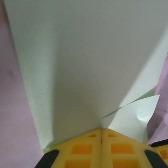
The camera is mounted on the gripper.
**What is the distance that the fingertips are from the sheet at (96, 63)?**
The distance separating the sheet at (96, 63) from the fingertips is 2.0 inches.

